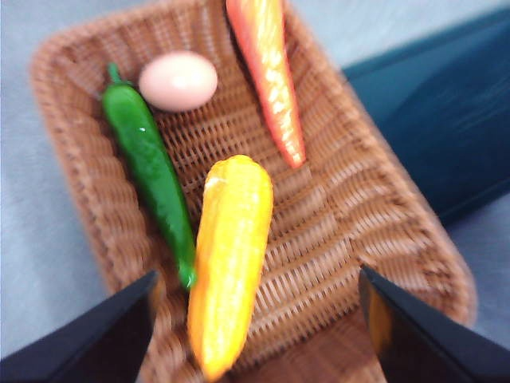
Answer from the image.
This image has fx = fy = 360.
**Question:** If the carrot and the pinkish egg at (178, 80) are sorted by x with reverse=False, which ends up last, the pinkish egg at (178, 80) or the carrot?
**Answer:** the carrot

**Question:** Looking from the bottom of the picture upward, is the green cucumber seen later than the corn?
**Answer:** yes

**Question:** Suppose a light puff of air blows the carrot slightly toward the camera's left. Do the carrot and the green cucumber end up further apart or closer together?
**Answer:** closer together

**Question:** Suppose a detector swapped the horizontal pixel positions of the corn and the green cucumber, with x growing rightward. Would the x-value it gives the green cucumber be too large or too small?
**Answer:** too large

